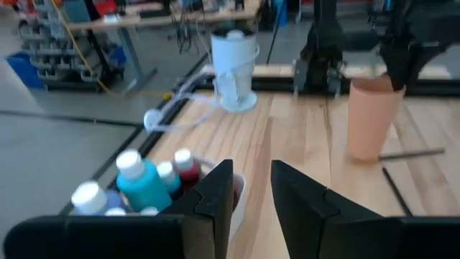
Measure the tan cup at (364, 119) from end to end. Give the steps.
Actual span ~ 16.1 cm
Edge pixels: (350, 157), (382, 75)
Apparent span = sqrt((382 - 350)**2 + (157 - 75)**2) = 88 px
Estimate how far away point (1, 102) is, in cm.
283.0
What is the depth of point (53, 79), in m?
2.801
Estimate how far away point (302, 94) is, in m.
0.638
